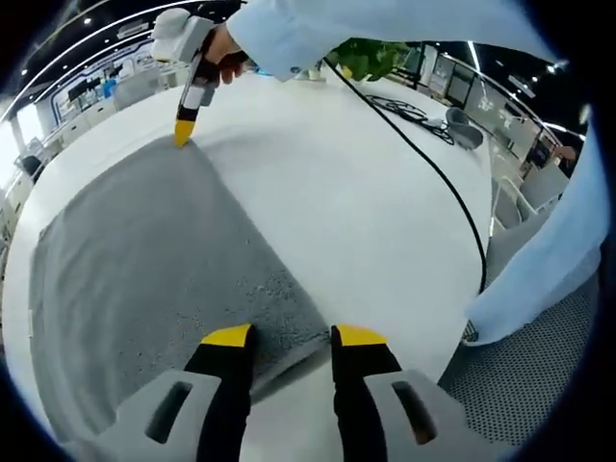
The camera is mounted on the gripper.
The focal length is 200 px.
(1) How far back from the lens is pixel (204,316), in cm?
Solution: 12.0
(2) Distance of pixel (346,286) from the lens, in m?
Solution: 0.149
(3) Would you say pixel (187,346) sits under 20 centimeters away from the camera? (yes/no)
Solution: yes
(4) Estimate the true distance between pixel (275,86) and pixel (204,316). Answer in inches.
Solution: 26.1
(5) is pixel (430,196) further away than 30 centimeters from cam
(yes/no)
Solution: no
